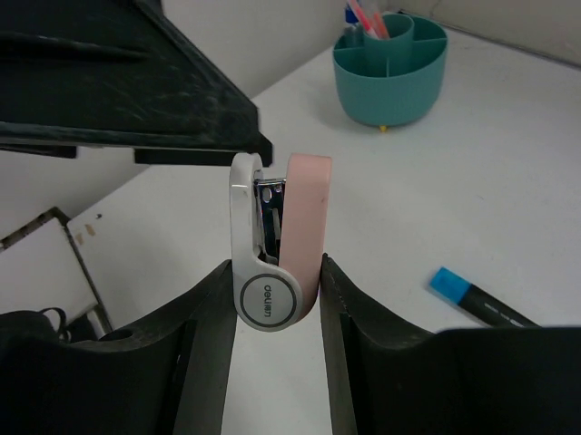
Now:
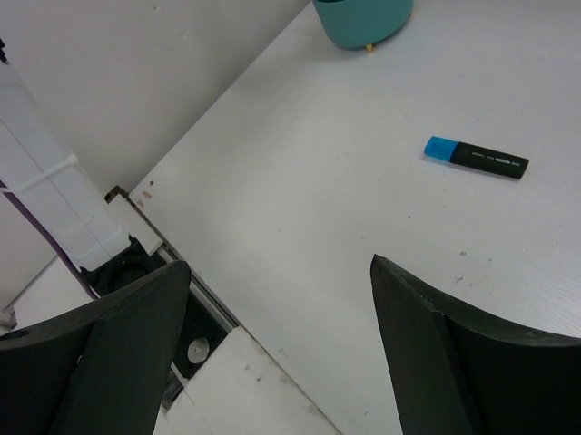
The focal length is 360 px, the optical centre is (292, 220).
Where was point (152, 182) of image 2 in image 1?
[99, 215]
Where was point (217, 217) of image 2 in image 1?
[169, 289]
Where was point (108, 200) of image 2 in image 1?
[41, 221]
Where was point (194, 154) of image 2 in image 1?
[158, 195]
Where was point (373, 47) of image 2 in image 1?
[387, 129]
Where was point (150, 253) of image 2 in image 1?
[76, 315]
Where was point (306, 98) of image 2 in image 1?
hidden
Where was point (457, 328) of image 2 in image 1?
on the gripper
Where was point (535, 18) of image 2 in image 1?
[563, 153]
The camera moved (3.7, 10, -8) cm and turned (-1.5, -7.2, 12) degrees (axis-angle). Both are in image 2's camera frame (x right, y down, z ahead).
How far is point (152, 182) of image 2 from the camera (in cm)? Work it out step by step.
Match in image 1: (99, 215)
Lens distortion: small
Without the rotation = (99, 215) rotated by (1.5, 7.2, -12) degrees = (156, 240)
Disparity in y = 240 - 182 = 58 px
Pixels from centre = 240 - 220 = 20 px
Depth = (focal length * move down - pixels from centre * move ahead) / disparity = (360 * 10 - 20 * (-8)) / 58 = (3600 - (-160)) / 58 = 3760 / 58 = 64.8 cm
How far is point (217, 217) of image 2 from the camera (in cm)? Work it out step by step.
Match in image 1: (169, 289)
Lens distortion: small
Without the rotation = (169, 289) rotated by (1.5, 7.2, -12) degrees = (233, 296)
Disparity in y = 296 - 217 = 79 px
Pixels from centre = 296 - 220 = 76 px
Depth = (focal length * move down - pixels from centre * move ahead) / disparity = (360 * 10 - 76 * (-8)) / 79 = (3600 - (-608)) / 79 = 4208 / 79 = 53.3 cm
